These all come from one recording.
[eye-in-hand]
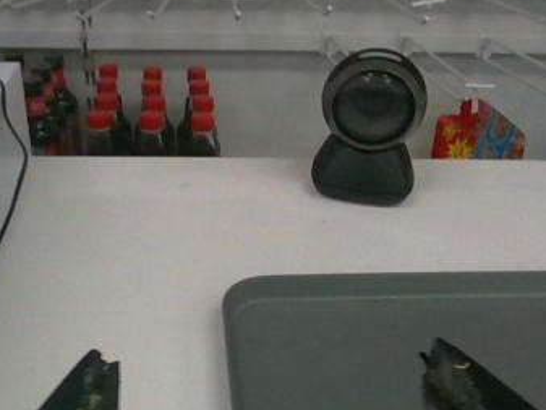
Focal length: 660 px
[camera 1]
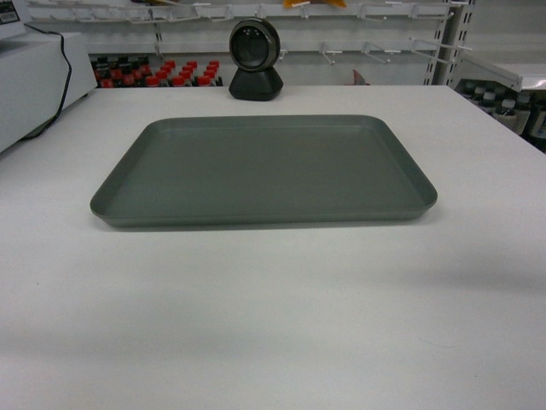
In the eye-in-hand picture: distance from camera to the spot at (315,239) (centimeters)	57.6
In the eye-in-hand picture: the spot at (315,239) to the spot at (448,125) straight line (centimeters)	67.9
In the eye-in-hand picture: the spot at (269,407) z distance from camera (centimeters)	39.3
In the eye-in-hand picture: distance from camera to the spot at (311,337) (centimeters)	45.1
